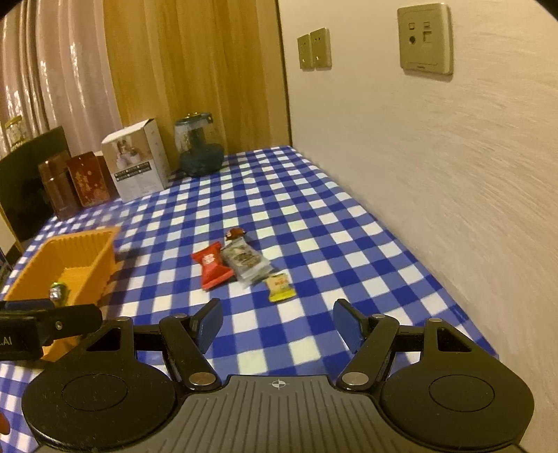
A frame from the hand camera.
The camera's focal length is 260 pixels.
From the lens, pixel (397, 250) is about 36 cm away.
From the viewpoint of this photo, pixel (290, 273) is 35 cm away.
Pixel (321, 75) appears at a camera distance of 48 cm.
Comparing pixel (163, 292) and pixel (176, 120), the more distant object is pixel (176, 120).
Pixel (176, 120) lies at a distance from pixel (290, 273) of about 60 cm.
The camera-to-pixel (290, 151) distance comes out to 76 cm.
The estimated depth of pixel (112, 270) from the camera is 39 cm.
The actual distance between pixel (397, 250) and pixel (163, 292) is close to 34 cm.
